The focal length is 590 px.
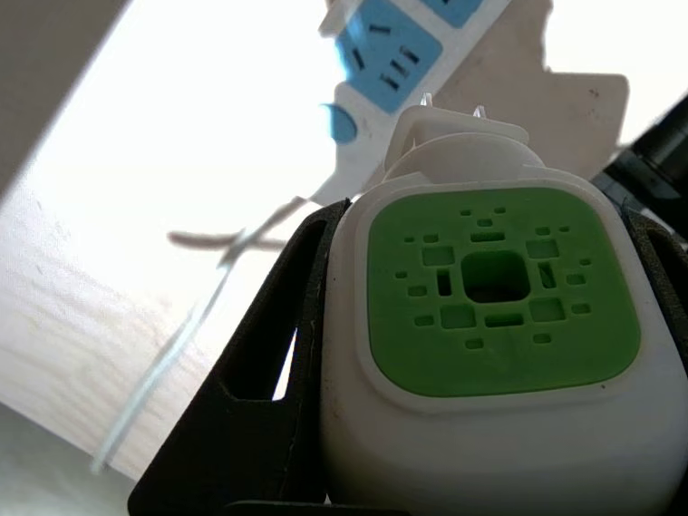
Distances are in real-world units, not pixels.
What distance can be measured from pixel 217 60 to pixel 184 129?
1.52 inches

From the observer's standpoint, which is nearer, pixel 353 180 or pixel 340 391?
pixel 340 391

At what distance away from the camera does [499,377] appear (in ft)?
0.234

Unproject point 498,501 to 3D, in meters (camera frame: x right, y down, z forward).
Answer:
(0.018, 0.028, 0.066)

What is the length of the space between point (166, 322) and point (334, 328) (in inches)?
11.54

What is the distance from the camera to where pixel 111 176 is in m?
0.309

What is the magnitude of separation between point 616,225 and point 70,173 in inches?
11.36

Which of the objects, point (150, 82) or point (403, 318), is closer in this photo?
point (403, 318)

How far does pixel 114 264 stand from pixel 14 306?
71 millimetres

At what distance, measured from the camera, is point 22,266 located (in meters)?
0.347

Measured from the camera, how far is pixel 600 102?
0.256 m

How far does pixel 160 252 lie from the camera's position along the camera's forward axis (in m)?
0.330

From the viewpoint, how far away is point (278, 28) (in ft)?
0.846

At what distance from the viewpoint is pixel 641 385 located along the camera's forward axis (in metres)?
0.068

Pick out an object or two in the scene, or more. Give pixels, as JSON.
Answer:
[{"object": "white power strip", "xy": [414, 31]}]

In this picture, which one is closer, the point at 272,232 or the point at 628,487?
the point at 628,487

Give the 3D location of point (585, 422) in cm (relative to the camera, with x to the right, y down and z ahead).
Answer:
(2.9, 2.0, 6.7)

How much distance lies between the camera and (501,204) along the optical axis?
8.9 centimetres
